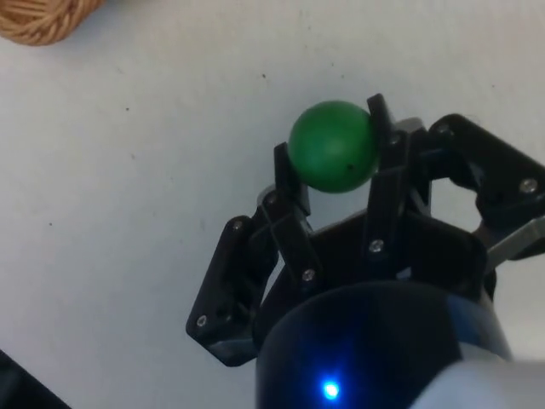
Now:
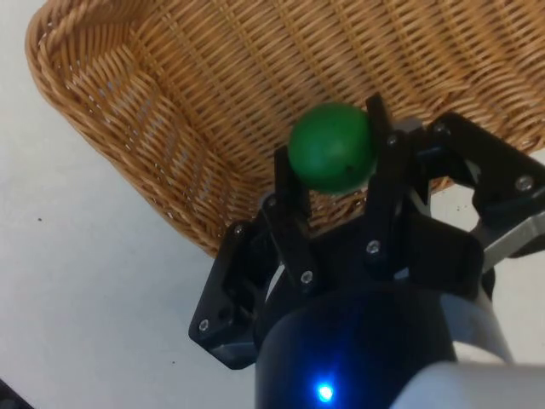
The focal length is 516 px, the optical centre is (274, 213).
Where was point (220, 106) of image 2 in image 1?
out of view
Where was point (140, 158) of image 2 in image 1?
out of view
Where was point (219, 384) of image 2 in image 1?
[105, 250]
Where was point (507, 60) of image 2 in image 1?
out of view
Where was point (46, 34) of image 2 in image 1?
out of view
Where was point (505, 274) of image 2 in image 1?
[364, 71]
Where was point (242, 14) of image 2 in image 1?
out of view
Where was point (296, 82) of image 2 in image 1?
out of view
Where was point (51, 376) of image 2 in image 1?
out of view
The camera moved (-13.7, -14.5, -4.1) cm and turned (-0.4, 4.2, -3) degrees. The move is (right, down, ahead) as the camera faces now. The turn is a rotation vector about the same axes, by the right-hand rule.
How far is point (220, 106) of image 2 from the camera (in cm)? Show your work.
In image 1: out of view, so can't triangulate
Depth ~ 31.7 cm
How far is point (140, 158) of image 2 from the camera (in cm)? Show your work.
In image 1: out of view, so can't triangulate
Depth ~ 29.3 cm
